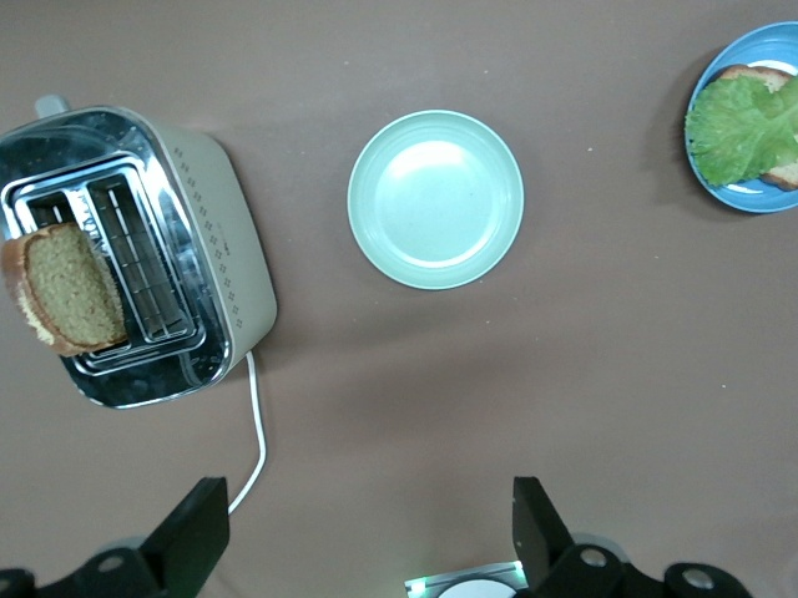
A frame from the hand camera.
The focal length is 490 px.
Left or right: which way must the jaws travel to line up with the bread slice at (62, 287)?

left

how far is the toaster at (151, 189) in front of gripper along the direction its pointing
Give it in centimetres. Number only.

23.7

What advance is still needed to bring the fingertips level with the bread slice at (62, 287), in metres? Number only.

0.224

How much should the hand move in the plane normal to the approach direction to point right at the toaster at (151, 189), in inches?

7.6 to the left, then 5.3 up

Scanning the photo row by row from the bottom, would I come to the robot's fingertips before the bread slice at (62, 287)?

yes

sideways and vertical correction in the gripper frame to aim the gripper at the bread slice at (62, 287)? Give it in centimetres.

26.2 to the left, then 5.6 up

